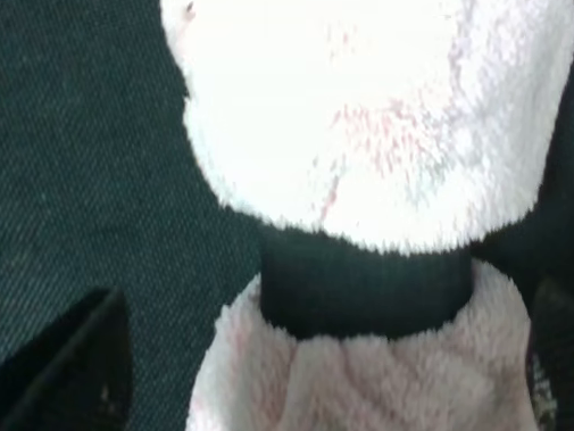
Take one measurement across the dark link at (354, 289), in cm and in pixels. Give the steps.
Real size ≈ 4.8 cm
Edges: (261, 279), (465, 302)
Apparent size = √((465 - 261)² + (302 - 279)²) = 205 px
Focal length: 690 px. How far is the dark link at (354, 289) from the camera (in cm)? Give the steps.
Depth = focal length · real size / apparent size = 690 · 4.8 / 205 = 16.2 cm
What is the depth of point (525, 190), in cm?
14.8
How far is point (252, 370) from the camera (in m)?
0.158
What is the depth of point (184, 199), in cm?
21.0
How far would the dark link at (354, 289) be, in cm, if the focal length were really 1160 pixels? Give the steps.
Depth = focal length · real size / apparent size = 1160 · 4.8 / 205 = 27.2 cm
